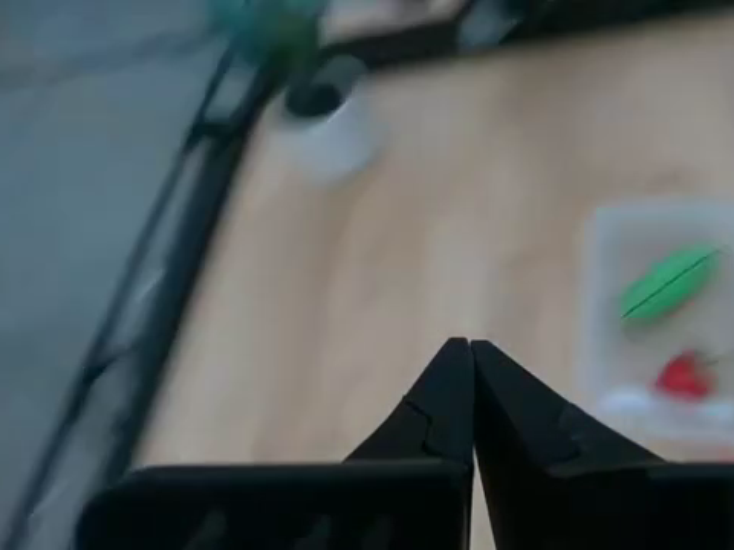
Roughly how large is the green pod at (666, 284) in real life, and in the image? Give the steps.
Real size ≈ 8.8 cm
Opposite edges: (622, 316), (717, 249)
Size in pixels = sqrt((717 - 622)^2 + (316 - 249)^2) = 116 px
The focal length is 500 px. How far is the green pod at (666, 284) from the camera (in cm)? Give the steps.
Depth = focal length * real size / size in pixels = 500 * 8.8 / 116 = 37.9 cm
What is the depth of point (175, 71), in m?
2.388
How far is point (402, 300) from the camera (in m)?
0.439
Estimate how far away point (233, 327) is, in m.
0.474
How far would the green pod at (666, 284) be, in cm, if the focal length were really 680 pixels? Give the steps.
Depth = focal length * real size / size in pixels = 680 * 8.8 / 116 = 51.6 cm
